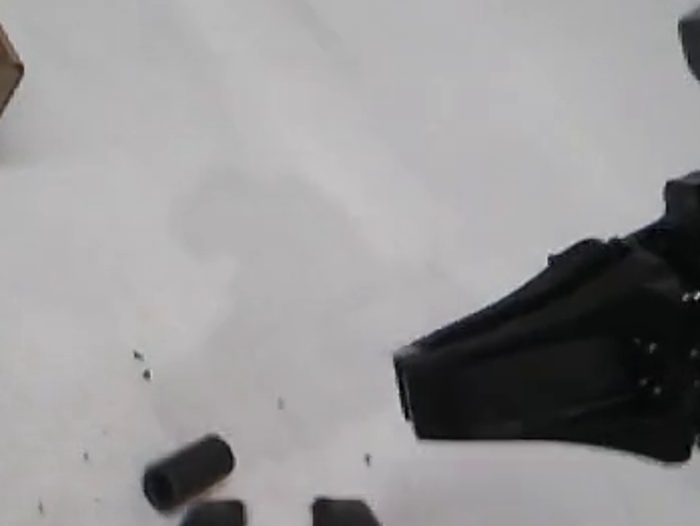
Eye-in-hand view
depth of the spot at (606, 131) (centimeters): 85.3
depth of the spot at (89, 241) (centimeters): 41.4
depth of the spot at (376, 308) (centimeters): 52.0
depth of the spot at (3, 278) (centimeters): 37.2
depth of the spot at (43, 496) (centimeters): 32.5
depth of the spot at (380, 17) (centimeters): 75.6
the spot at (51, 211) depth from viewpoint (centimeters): 41.0
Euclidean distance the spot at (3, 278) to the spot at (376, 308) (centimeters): 20.9
